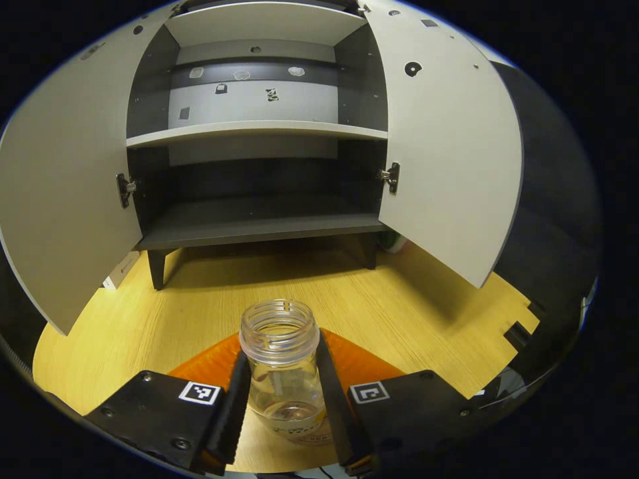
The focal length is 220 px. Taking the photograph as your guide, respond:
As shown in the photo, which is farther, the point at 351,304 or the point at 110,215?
the point at 351,304

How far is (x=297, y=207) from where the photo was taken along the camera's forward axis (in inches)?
16.84

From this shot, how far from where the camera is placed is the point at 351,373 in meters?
0.088

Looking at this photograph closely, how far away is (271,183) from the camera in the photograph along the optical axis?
0.531 m

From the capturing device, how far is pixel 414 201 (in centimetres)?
30.5

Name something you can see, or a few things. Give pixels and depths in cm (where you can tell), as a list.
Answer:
- orange coaster (365,366): 9.5 cm
- clear bottle (283,362)

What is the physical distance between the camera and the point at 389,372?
8.5 centimetres

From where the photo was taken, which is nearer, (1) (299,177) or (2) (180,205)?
(2) (180,205)

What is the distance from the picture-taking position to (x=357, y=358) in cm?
10.5

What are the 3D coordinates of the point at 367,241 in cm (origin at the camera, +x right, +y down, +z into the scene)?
(9.9, 0.5, 42.6)

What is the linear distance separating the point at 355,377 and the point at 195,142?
1.897 feet

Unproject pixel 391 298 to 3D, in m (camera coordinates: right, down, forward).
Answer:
(0.138, 0.123, 0.372)

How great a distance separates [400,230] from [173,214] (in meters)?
0.441

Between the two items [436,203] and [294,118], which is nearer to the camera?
[436,203]

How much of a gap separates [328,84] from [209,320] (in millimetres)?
723

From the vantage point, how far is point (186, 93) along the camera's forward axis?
354 mm

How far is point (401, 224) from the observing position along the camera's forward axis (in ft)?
1.106

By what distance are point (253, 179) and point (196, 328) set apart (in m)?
0.419
